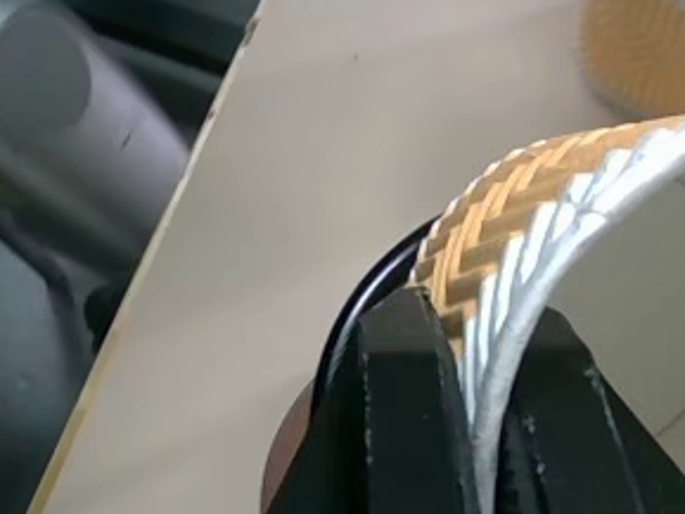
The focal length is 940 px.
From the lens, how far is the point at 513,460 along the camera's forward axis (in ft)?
0.22

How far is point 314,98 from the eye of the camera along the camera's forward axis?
31.3 cm

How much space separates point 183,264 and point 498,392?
0.23m

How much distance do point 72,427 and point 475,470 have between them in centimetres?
22.9

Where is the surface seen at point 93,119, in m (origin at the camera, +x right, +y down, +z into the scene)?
(-0.122, -0.067, 0.460)

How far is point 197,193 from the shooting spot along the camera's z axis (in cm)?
29.8

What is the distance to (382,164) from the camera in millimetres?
307

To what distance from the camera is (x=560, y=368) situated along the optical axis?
73 millimetres

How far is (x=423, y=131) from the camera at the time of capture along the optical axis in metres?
0.31

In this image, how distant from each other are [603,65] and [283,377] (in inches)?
5.76

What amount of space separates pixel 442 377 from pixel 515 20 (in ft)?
0.91

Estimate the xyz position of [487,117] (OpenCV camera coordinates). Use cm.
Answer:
(4.9, -4.7, 31.6)

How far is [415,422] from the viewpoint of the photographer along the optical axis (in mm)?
68

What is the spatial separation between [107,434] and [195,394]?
0.03 meters

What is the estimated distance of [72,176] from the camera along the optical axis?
46.1 cm

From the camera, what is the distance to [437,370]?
0.236 ft

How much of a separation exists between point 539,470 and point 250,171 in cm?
24.4

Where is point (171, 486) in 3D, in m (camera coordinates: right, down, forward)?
(-0.049, 0.066, 0.270)
